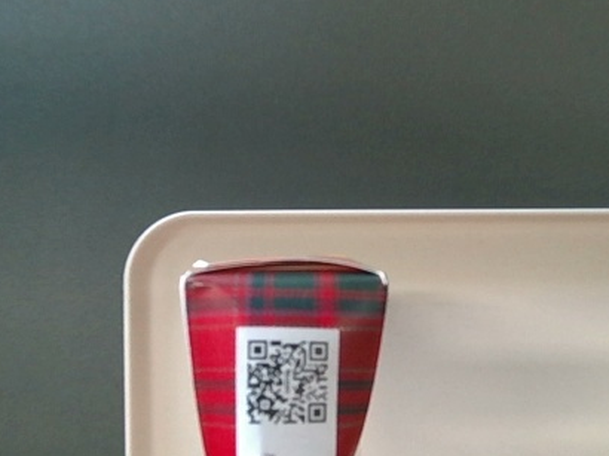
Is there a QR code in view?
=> Yes, there is one.
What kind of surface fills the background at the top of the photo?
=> A plain dark grey surface
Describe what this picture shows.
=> A red and green plaid package with a QR code label sits in the corner of a beige tray on a dark grey surface.
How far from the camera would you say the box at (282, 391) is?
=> Around 99mm
